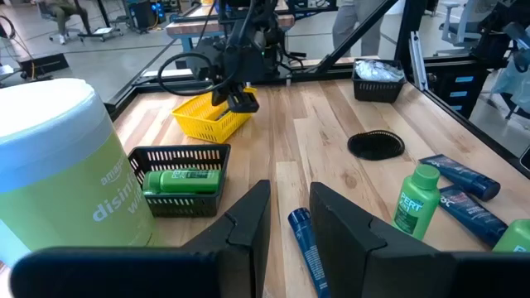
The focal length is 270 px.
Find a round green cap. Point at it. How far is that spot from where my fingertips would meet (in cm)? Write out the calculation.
Where the fingertips would meet: pixel (291, 197), depth ≈ 11.0 cm
Round green cap: pixel (426, 176), depth ≈ 25.9 cm
Ahead = object depth − fingertip depth = 25.9 − 11.0 = 14.9 cm
Right of the fingertips ≈ 14.5 cm
Down from the fingertips ≈ 0.6 cm
Total distance = √(ahead² + right² + down²) = √(14.9² + 14.5² + 0.6²) = 20.8 cm
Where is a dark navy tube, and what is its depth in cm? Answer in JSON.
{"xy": [484, 224], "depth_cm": 29.5}
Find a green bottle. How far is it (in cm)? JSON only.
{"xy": [418, 201], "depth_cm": 27.0}
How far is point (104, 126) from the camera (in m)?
0.198
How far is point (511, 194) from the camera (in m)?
0.358
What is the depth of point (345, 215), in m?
0.074
